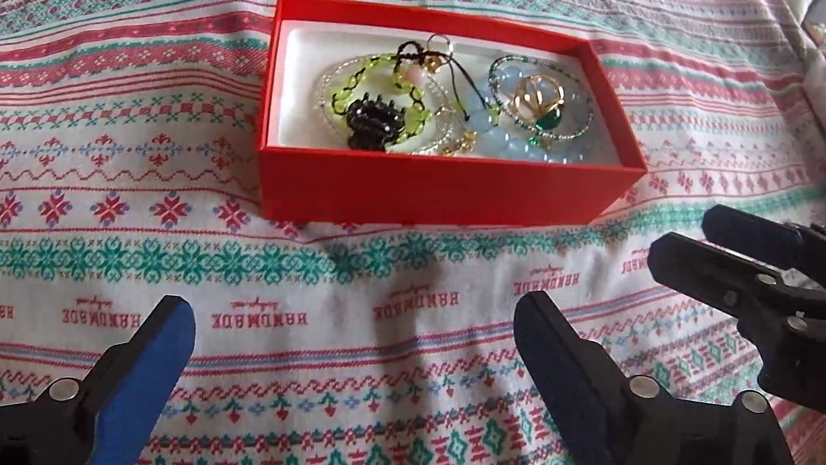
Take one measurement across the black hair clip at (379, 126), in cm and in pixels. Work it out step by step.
Real size ≈ 2.3 cm
Edges: (345, 118), (400, 132)
Apparent size = √((400 - 345)² + (132 - 118)²) = 57 px
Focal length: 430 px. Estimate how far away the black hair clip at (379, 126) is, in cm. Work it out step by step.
Distance = focal length × real size / apparent size = 430 × 2.3 / 57 = 17.4 cm
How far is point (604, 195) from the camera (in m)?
0.19
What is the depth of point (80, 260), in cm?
15.7
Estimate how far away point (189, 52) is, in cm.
22.6
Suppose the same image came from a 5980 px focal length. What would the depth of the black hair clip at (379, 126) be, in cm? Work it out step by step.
Distance = focal length × real size / apparent size = 5980 × 2.3 / 57 = 241.3 cm
